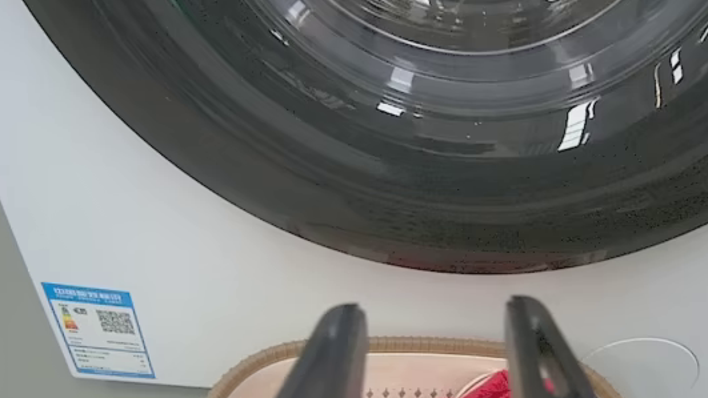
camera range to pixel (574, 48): 0.356 metres.
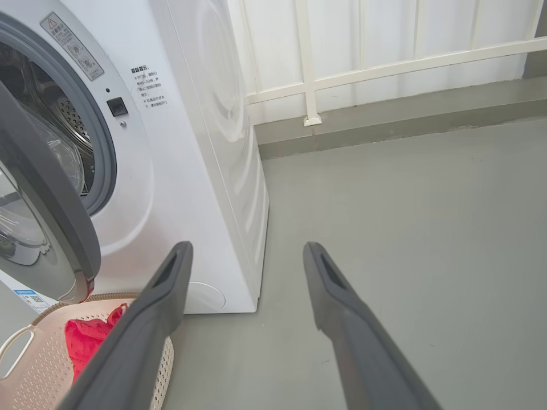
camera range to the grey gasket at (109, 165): 0.382 metres.
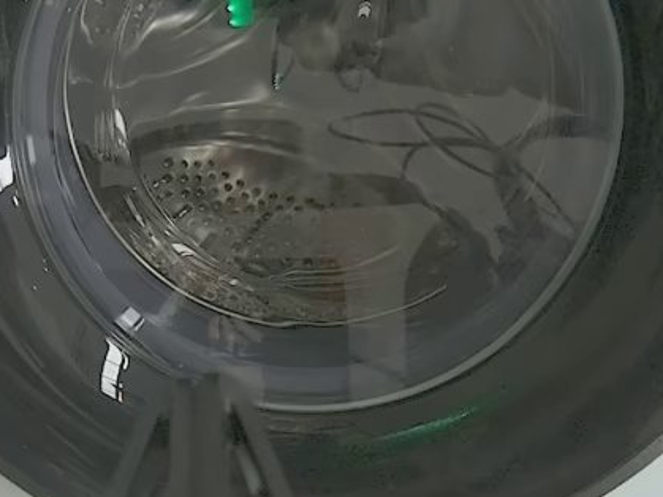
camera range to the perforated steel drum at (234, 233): 0.395 metres.
